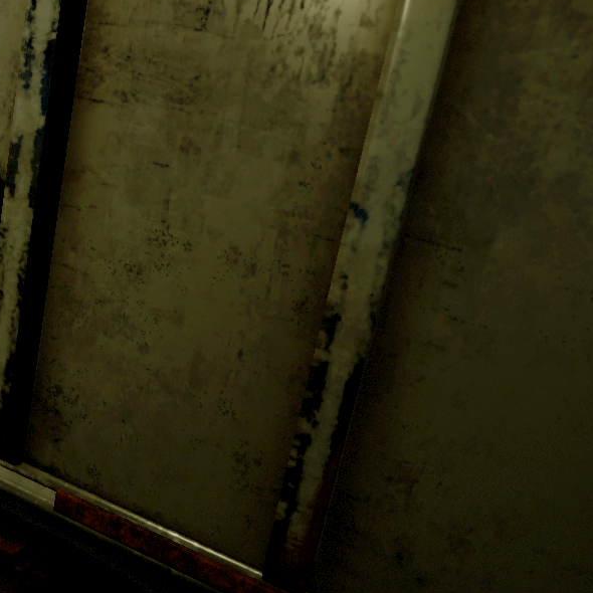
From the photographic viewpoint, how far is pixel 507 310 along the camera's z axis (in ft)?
2.64

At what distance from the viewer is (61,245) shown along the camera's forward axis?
117 centimetres

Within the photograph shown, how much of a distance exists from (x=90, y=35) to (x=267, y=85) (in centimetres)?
66

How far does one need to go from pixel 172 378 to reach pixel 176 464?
0.29m

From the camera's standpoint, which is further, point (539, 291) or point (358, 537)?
point (358, 537)

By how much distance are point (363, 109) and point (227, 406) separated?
3.15 feet

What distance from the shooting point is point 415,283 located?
0.86 m

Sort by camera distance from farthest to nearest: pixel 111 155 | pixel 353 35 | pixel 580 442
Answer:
pixel 111 155 → pixel 353 35 → pixel 580 442

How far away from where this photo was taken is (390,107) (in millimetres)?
792

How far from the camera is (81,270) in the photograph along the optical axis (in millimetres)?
1151

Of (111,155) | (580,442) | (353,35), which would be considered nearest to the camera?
(580,442)

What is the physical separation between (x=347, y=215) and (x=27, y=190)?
1.06m

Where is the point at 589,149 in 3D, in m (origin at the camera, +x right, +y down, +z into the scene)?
(0.69, -0.35, 0.75)

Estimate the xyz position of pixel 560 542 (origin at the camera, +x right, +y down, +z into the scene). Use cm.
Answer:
(68, 63, 79)

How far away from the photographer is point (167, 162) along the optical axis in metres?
1.05

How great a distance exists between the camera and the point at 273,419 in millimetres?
980

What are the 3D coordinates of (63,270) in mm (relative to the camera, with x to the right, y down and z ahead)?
(-825, -89, 1172)

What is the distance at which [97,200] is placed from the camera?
112 cm

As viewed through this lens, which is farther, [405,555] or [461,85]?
[405,555]

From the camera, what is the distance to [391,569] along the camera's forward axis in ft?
2.95

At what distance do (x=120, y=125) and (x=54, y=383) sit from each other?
941 millimetres

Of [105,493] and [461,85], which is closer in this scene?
[461,85]

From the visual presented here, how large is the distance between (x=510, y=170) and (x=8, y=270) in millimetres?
1569
